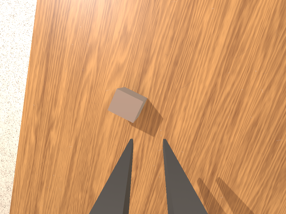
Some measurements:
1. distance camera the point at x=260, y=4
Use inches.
approx. 9.2 inches
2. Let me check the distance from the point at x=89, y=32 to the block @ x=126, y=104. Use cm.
approx. 13.1 centimeters
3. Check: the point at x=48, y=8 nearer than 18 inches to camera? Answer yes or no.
yes
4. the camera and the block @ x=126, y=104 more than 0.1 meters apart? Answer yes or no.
yes
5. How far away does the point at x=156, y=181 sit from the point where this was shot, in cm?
approx. 29.9 centimeters
